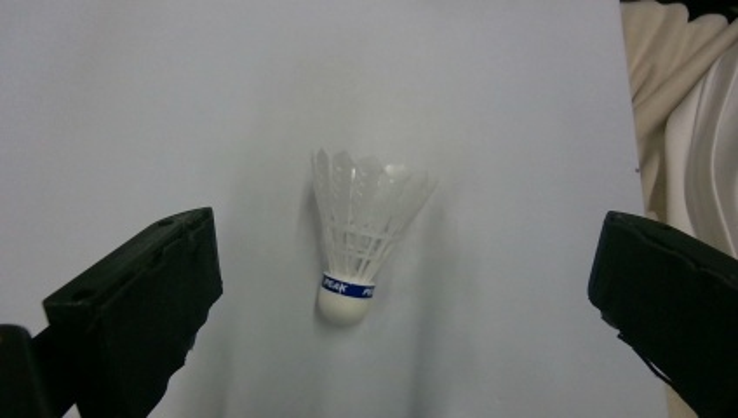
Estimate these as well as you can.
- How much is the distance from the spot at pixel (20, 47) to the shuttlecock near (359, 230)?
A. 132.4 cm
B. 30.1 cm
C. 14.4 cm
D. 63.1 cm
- B.
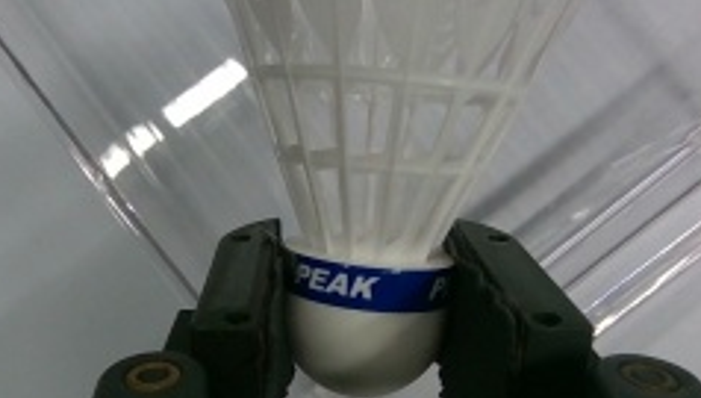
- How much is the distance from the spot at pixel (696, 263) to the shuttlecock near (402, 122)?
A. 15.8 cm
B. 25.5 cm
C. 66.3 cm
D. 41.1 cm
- A.
